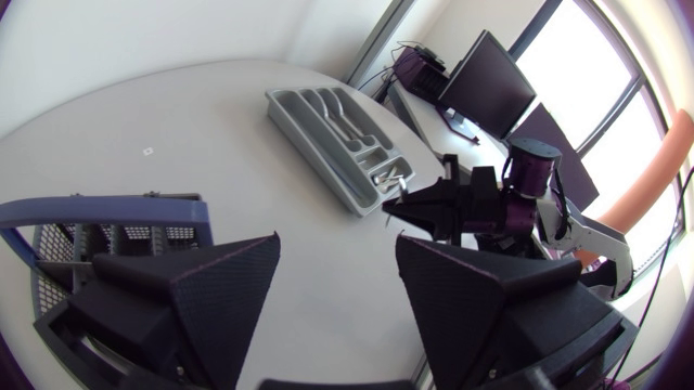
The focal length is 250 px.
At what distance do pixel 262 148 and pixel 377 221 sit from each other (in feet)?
0.947

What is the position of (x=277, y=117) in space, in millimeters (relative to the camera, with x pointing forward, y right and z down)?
(541, -137, -136)

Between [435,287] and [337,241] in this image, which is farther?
[337,241]

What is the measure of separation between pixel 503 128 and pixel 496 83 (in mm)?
385

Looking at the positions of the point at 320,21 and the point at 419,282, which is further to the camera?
the point at 320,21

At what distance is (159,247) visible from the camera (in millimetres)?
199

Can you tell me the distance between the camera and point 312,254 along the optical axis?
15.64 inches

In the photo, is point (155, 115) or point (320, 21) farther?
point (320, 21)

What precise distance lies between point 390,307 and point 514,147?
1.094ft

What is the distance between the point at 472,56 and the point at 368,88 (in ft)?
2.196

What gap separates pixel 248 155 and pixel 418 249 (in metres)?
0.438

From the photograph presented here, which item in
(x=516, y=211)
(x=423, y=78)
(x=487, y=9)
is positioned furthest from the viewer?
(x=487, y=9)

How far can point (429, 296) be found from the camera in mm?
73

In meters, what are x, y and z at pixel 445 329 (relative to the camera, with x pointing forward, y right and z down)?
(0.060, 0.034, 0.048)

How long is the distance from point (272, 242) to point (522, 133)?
173.8cm

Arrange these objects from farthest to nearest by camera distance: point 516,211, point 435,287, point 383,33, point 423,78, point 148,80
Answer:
1. point 423,78
2. point 383,33
3. point 148,80
4. point 516,211
5. point 435,287

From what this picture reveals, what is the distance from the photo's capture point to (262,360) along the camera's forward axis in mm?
248

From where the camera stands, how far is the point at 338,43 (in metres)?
1.052

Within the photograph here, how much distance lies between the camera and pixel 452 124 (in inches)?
50.30

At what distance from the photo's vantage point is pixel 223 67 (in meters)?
0.620

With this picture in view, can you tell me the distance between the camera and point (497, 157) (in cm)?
146.0

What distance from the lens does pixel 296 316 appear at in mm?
313

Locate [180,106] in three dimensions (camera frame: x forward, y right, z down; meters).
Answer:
(0.453, -0.348, -0.156)
